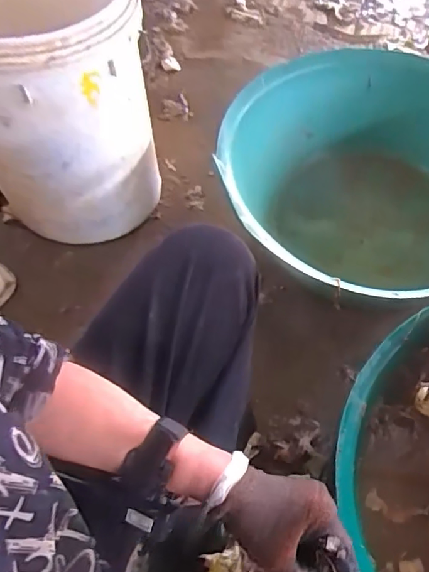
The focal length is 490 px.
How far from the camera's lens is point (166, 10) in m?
1.417

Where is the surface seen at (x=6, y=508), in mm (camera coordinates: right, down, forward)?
(-101, 115, 258)

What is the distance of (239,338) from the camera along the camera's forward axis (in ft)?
1.754

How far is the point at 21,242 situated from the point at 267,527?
0.801 m

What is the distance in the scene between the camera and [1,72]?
0.706 meters

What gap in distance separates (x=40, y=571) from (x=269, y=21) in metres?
1.366

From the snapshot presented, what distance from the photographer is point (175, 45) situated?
1362 millimetres

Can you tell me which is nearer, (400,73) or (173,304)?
(173,304)

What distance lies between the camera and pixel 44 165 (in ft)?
2.773

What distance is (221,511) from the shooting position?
0.371 metres

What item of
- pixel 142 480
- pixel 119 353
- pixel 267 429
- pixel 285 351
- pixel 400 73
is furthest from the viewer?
pixel 400 73

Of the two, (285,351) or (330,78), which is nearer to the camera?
(285,351)

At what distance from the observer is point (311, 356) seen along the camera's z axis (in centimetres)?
81.0

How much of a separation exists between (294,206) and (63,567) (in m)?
0.800

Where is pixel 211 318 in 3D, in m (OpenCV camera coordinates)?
(0.001, 0.039, 0.509)

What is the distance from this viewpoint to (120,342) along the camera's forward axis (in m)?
0.498

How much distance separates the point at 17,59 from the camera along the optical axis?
2.297 feet

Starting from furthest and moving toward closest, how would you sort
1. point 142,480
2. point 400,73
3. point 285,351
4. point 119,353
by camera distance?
1. point 400,73
2. point 285,351
3. point 119,353
4. point 142,480

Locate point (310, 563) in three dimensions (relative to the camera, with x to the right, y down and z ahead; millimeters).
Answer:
(77, 232, 369)

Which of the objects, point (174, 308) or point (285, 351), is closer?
point (174, 308)

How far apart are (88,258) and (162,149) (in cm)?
29.9

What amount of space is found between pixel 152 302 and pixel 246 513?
22.2 centimetres

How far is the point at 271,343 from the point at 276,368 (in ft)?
0.157
